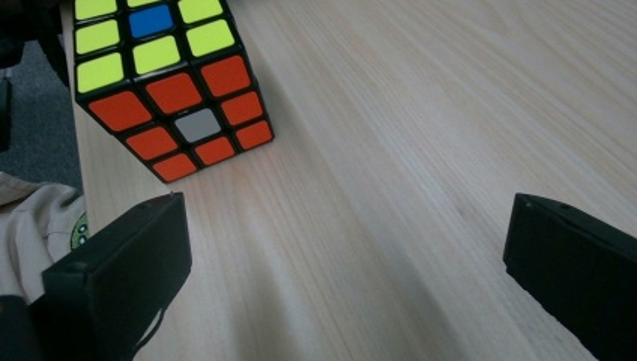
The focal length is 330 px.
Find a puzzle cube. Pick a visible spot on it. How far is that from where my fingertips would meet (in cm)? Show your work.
Where the fingertips would meet: at (343, 205), depth ~ 11.2 cm
Puzzle cube: at (167, 86), depth ~ 10.7 cm
Forward = object depth - fingertip depth = 10.7 - 11.2 = -0.5 cm
Right of the fingertips ~ -5.9 cm
Down from the fingertips ~ -4.0 cm
Straight-line distance = sqrt(forward**2 + right**2 + down**2) = sqrt((-0.5)**2 + (-5.9)**2 + (-4.0)**2) = 7.1 cm
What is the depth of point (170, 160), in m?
0.14
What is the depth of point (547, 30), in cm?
18.6
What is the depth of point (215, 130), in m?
0.13
